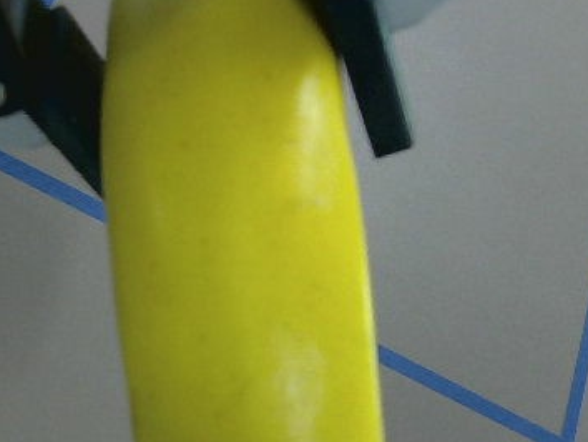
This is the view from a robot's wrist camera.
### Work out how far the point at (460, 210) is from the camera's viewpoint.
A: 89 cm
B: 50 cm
B

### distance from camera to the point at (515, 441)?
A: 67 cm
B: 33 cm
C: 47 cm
C

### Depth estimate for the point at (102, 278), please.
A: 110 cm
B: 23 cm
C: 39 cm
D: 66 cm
C

